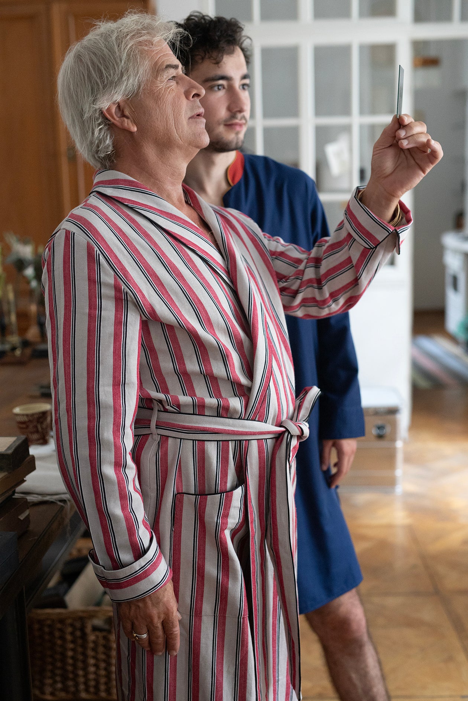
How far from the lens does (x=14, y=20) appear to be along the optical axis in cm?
341

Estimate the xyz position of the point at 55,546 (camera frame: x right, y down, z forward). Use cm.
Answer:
(-39, 43, 140)

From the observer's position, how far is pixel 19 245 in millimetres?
3000

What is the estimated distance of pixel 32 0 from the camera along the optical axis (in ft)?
11.0

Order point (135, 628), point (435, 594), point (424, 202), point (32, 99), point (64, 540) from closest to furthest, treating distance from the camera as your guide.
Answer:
point (135, 628), point (64, 540), point (435, 594), point (32, 99), point (424, 202)

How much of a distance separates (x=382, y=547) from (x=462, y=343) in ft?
11.8

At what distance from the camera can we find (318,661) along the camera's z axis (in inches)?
80.2

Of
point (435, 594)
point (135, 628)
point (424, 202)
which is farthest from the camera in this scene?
point (424, 202)

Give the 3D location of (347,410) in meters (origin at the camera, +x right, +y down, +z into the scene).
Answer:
(0.27, 0.15, 1.55)

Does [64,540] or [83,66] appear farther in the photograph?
[64,540]

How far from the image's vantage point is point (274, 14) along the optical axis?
359 cm

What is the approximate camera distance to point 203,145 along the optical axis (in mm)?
1103

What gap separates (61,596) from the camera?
6.32ft

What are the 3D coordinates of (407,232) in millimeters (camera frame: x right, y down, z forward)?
(301, -205, 1119)

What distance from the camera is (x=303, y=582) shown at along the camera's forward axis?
1.45 meters

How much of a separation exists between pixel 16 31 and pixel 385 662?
3.43m

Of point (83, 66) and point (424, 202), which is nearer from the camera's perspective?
point (83, 66)

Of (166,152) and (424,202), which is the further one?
(424,202)

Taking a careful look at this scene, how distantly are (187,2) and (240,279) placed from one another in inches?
114

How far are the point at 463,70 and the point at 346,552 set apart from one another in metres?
7.08

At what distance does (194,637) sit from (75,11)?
131 inches

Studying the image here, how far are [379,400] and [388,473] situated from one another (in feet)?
1.23

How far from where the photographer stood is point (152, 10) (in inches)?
131
